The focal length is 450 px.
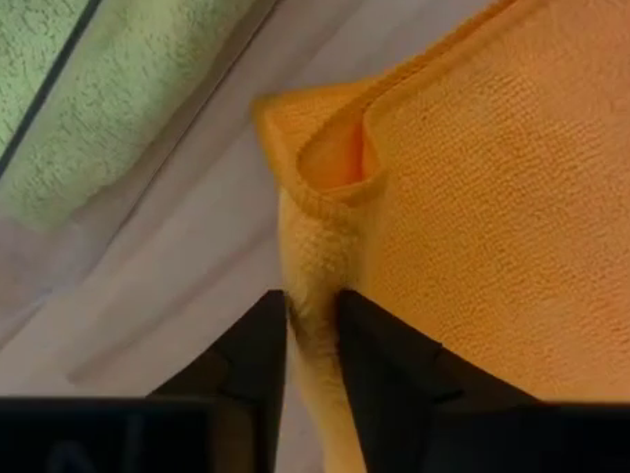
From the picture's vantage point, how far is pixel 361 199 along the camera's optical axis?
0.373ft

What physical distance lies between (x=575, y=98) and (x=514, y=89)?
0.02m

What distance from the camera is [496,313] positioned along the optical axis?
140 mm

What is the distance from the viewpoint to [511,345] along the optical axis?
0.14 m

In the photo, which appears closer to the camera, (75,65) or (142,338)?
(75,65)

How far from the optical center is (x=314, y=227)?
0.11m

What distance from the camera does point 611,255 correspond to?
137 mm

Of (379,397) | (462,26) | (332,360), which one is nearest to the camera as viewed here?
(379,397)

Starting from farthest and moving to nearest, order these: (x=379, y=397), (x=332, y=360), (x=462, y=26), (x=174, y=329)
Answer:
(x=174, y=329)
(x=462, y=26)
(x=332, y=360)
(x=379, y=397)

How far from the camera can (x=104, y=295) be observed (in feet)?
0.60

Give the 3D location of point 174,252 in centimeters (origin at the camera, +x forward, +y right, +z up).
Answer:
(17.3, -5.6, -0.6)

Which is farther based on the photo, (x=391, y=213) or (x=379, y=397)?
(x=391, y=213)

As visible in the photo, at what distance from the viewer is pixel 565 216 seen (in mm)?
135

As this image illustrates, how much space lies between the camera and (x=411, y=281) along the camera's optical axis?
0.14 metres

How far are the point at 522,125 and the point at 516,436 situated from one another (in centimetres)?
10.8

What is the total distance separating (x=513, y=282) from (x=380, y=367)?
0.08m

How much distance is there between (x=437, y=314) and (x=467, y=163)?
0.05m

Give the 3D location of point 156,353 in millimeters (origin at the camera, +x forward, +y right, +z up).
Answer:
(181, -66, -49)

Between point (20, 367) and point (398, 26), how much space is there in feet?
0.70

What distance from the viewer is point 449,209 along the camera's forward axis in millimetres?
136

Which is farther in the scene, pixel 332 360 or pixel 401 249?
pixel 401 249

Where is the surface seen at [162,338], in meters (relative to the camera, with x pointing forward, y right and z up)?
(0.179, -0.063, -0.042)
